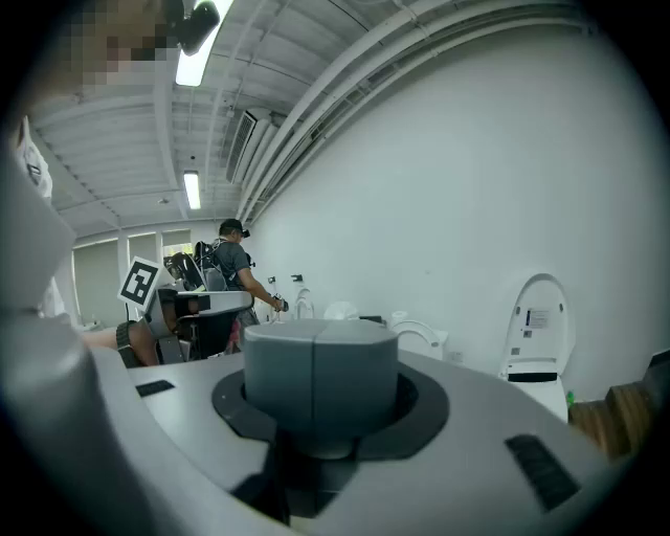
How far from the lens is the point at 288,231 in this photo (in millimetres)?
2309

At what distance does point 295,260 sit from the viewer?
2.229 meters

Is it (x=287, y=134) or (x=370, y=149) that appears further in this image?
(x=287, y=134)

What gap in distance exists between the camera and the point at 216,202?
2.782m

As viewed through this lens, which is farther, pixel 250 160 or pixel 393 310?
pixel 250 160

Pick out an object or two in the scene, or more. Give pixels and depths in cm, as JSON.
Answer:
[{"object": "thick grey handle butt", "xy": [319, 379], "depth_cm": 5.3}]

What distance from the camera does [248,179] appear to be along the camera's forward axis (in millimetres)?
2040

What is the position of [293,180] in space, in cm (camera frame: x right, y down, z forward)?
(-59.0, -123.4, 209.4)

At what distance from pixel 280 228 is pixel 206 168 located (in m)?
1.398

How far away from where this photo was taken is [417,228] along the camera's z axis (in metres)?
1.016

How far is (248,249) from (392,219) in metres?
3.505

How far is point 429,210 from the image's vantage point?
0.934 metres

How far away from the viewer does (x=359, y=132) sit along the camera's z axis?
1.216m

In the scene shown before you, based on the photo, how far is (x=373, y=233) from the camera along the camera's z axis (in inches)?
50.45

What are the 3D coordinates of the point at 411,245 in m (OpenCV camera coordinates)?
(0.554, -0.145, 1.060)

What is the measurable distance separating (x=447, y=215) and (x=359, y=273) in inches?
33.63

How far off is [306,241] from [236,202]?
2.312 metres

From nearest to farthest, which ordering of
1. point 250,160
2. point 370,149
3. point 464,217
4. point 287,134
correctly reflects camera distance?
1. point 464,217
2. point 370,149
3. point 287,134
4. point 250,160
